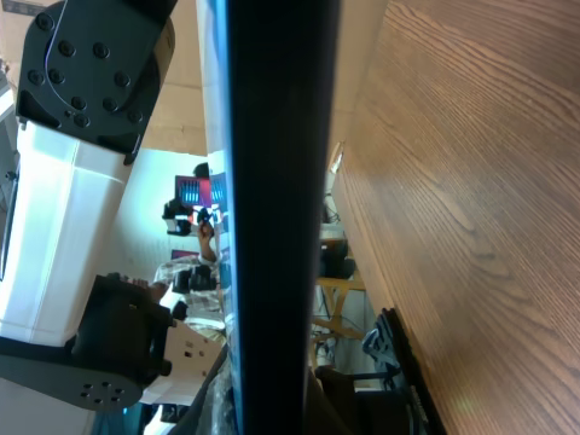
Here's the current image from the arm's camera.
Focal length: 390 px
camera-to-surface at (510, 393) minus camera-to-surface at (21, 342)? 4.6 inches
Tell me the distance from the camera to the surface at (152, 70). 6.8 inches
What's the distance to the surface at (533, 139) from the camera position? 14.9 inches
The surface at (105, 410) nearer to the lens than the surface at (404, 106)? Yes
